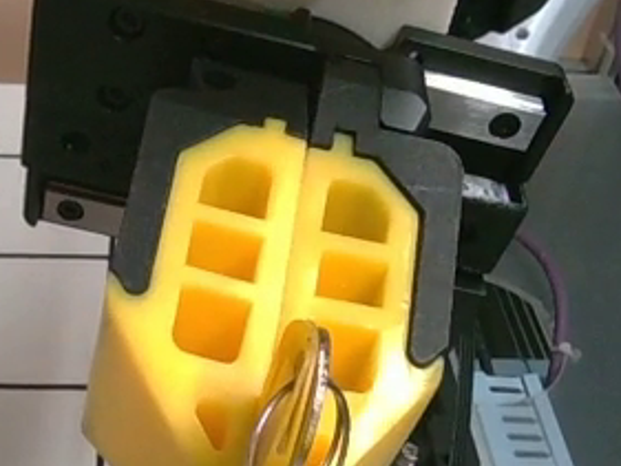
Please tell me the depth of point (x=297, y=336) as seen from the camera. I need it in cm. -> 11.2 cm.
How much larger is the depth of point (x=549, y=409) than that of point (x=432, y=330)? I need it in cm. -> 33.8 cm.
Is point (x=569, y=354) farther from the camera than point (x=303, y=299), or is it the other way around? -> Point (x=569, y=354).
